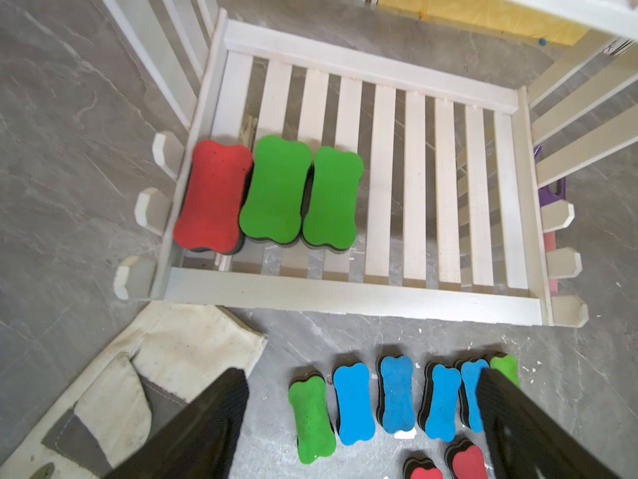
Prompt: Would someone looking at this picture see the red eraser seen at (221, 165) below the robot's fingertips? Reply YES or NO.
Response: NO.

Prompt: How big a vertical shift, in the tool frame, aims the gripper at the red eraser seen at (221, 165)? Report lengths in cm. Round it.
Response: 5 up

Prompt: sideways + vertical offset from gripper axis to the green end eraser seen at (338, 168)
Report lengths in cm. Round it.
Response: 1 left, 4 up

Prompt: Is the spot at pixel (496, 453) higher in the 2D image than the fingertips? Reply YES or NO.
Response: NO.

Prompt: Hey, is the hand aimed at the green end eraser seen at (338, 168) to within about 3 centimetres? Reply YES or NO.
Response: NO.

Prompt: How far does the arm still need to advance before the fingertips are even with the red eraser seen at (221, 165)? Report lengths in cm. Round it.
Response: 11

